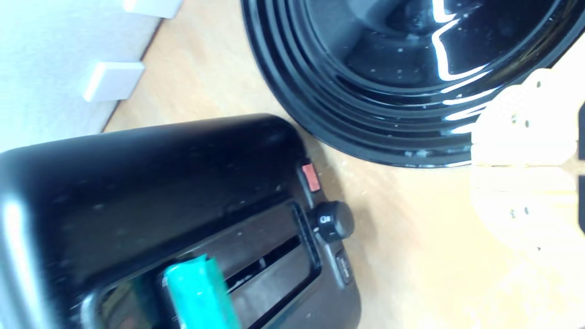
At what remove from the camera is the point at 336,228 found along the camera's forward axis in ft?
0.835

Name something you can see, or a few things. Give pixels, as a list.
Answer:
- toaster [137, 183]
- black knob [331, 221]
- red button [311, 175]
- green lever [199, 293]
